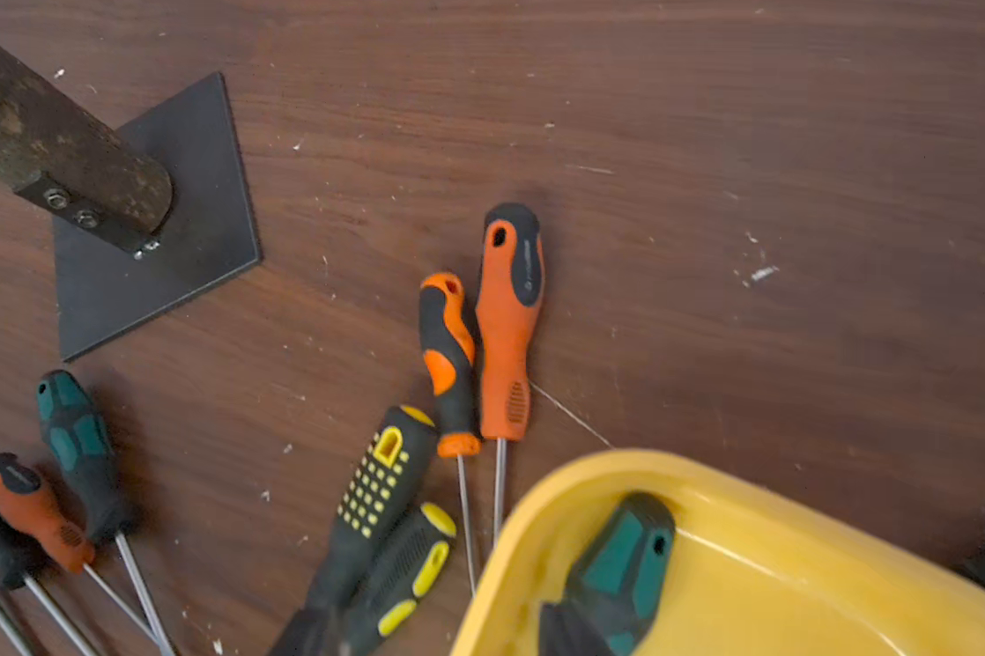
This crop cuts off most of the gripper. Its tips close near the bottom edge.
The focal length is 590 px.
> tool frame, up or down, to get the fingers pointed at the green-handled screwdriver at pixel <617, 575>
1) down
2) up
1) down
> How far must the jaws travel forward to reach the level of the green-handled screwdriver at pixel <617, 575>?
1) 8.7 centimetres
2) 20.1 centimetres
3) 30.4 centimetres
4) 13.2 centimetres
1) 8.7 centimetres
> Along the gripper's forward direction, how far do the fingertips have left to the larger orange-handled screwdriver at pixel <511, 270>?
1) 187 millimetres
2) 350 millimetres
1) 187 millimetres
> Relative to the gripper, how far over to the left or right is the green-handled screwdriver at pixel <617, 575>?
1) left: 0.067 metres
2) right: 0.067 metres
2) right: 0.067 metres
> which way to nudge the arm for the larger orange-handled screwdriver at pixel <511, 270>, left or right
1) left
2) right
2) right
